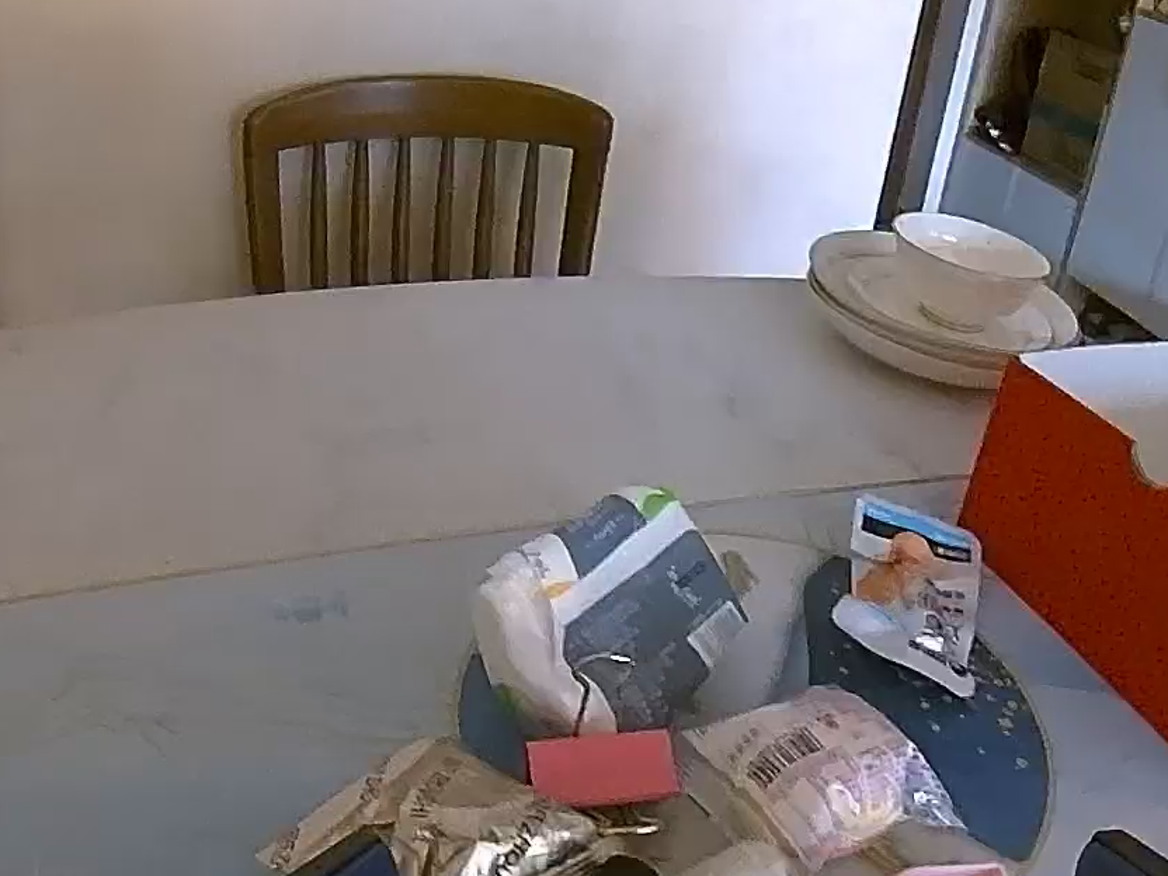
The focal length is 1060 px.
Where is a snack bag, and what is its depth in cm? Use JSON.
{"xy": [821, 781], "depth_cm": 34.6}
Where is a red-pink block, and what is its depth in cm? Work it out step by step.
Pixel: (604, 767)
Edge pixels: (525, 778), (678, 766)
Size in the image = sqrt((678 - 525)^2 + (778 - 766)^2) = 153 px
Physical size ≈ 5.4 cm
Depth = focal length * physical size / size in the image = 1060 * 5.4 / 153 = 37.4 cm
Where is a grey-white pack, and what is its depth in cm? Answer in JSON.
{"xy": [611, 612], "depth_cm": 40.4}
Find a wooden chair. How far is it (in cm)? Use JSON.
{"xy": [428, 184], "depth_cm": 123.0}
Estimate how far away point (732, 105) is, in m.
1.368
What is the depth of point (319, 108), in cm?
108.5
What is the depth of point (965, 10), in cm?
288.4
